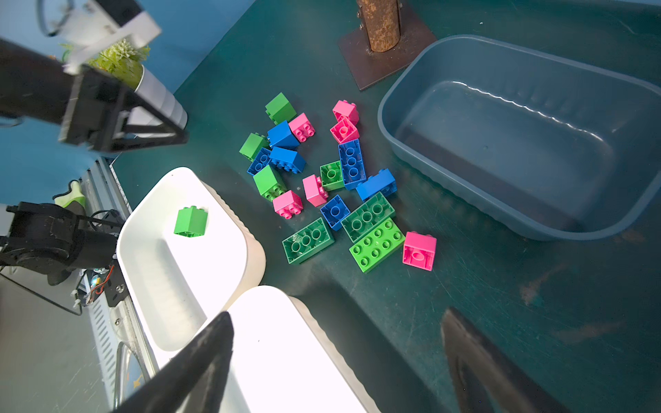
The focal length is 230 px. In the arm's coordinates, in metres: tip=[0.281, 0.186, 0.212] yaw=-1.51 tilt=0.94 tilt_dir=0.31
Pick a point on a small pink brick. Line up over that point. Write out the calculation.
Small pink brick: pixel (418, 244)
Spot straight below the gripper: (384, 309)
Error right in the image ≈ 0.047 m
Error up in the image ≈ 0.059 m
Image right, in the arm's axes = (cos(yaw), sin(yaw)) = (cos(-1.51), sin(-1.51)) = (0.061, -0.998)
Image up, in the arm's axes = (-sin(yaw), cos(yaw)) = (0.998, 0.061)
Move = error right · image right + error up · image up = 0.047 · (0.061, -0.998) + 0.059 · (0.998, 0.061) = (0.062, -0.043) m
Goal = tip + move = (0.281, 0.186) + (0.062, -0.043) = (0.343, 0.143) m
Length of the move = √(0.062² + (-0.043)²) = 0.075 m
Already lined up (within 0.02 m)? 0.075 ≥ 0.02, so no
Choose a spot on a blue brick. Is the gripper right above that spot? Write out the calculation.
Blue brick: pixel (334, 211)
Spot straight below the gripper: (384, 309)
Error right in the image ≈ -0.054 m
Error up in the image ≈ 0.113 m
Image right, in the arm's axes = (cos(yaw), sin(yaw)) = (cos(-1.51), sin(-1.51)) = (0.061, -0.998)
Image up, in the arm's axes = (-sin(yaw), cos(yaw)) = (0.998, 0.061)
Move = error right · image right + error up · image up = -0.054 · (0.061, -0.998) + 0.113 · (0.998, 0.061) = (0.109, 0.061) m
Goal = tip + move = (0.281, 0.186) + (0.109, 0.061) = (0.390, 0.247) m
Length of the move = √(0.109² + 0.061²) = 0.125 m
Lined up (within 0.02 m)? 0.125 ≥ 0.02, so no
